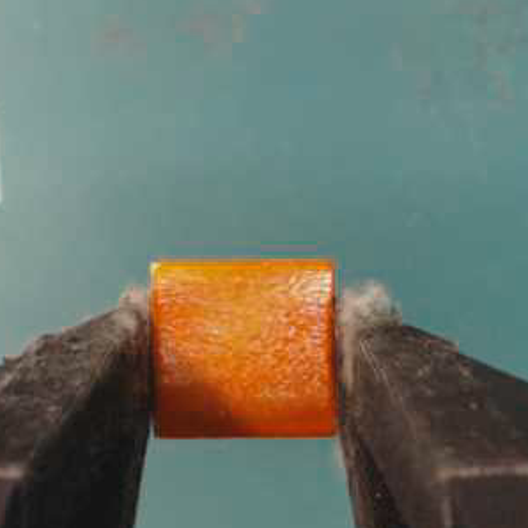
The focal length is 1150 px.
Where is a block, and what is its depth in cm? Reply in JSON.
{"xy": [245, 349], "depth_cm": 15.8}
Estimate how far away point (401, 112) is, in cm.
38.6
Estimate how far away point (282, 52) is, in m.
0.40
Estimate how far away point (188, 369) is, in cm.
15.8
